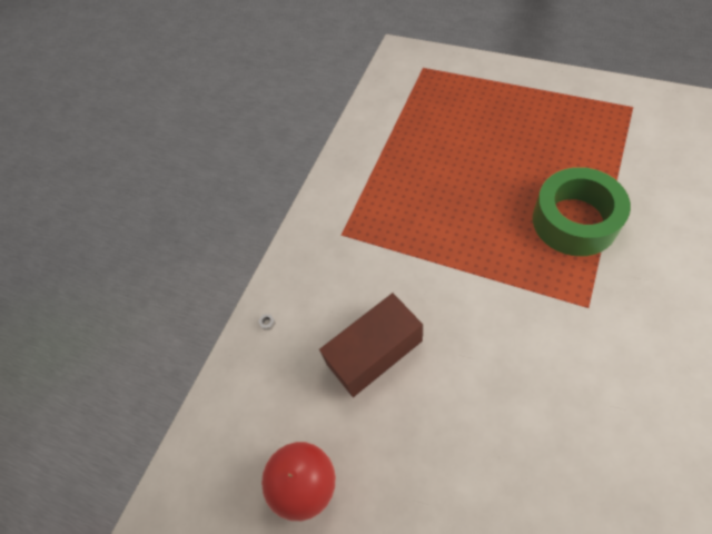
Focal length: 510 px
Q: Compare the depth of point (138, 377) and point (339, 445); which is closer to the camera?
A: Point (339, 445)
Q: At what distance from the camera does point (350, 373) appear (cm)?
A: 59.2 centimeters
Q: Tell me: point (325, 130) or the block at (373, 344), which is nearer the camera?
A: The block at (373, 344)
Q: How much distance separates the camera from point (127, 129) (cm)?
A: 189.5 centimeters
